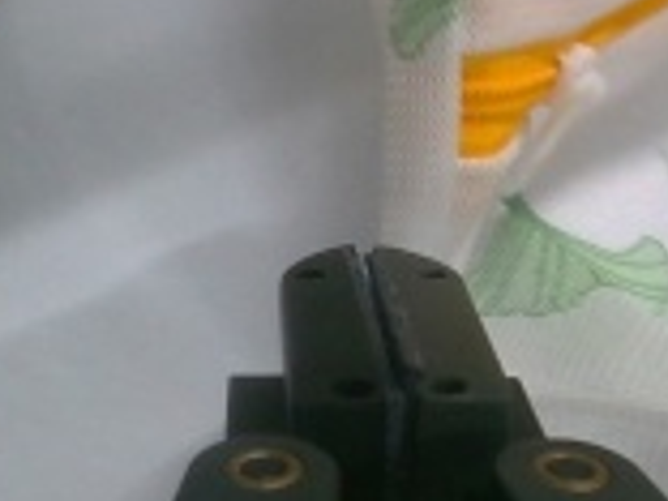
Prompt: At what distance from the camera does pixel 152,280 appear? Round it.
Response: roughly 12 centimeters

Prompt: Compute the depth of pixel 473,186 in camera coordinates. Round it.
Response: roughly 14 centimeters

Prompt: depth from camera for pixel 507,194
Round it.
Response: roughly 15 centimeters

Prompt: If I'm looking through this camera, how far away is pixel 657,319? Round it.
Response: roughly 15 centimeters

